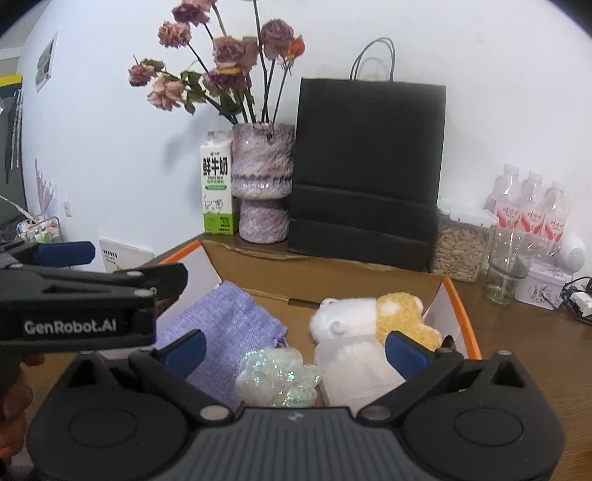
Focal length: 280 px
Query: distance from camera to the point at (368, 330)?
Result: approximately 25.3 centimeters
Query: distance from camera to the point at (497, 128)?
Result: approximately 37.8 centimeters
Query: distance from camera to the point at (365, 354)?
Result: approximately 21.9 centimeters
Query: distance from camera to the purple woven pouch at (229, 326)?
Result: approximately 26.8 centimeters
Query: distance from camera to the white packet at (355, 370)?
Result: approximately 20.1 centimeters
